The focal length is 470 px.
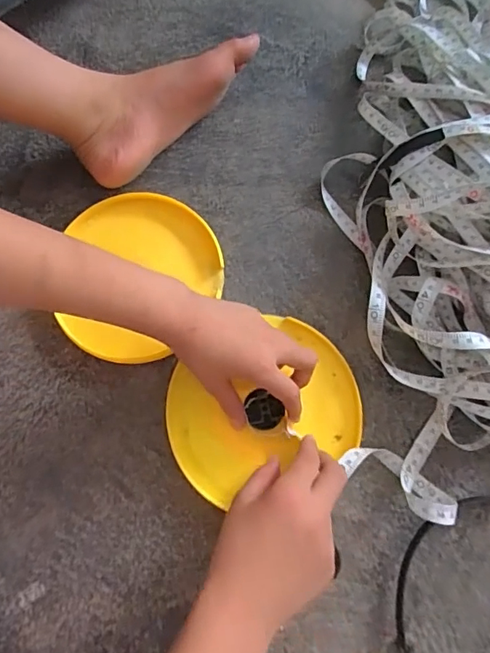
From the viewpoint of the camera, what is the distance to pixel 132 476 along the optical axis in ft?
1.266

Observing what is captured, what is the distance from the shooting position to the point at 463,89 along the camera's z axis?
1.244 ft

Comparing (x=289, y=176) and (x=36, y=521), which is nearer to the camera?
(x=36, y=521)

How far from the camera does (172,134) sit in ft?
1.356

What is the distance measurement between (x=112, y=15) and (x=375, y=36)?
0.975 ft

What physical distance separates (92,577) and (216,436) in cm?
13.3

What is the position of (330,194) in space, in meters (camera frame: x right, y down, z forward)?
(0.079, -0.127, 0.429)

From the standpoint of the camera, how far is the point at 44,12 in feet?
1.500

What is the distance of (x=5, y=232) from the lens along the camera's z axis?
0.238 m

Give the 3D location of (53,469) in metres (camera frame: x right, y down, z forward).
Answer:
(-0.152, 0.107, 0.382)

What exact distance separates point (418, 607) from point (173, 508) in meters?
0.190

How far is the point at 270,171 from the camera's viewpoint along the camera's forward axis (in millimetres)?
435

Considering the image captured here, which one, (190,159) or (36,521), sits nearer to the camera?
(36,521)

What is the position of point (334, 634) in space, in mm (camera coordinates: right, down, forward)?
(61, 211, 379)

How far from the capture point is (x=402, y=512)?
394 mm

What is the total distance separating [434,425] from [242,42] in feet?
1.185

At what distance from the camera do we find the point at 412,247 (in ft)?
1.303

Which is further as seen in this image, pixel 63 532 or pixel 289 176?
pixel 289 176

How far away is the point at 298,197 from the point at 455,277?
15.1 cm

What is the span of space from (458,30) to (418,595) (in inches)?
19.19

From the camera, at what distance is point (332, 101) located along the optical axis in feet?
1.476
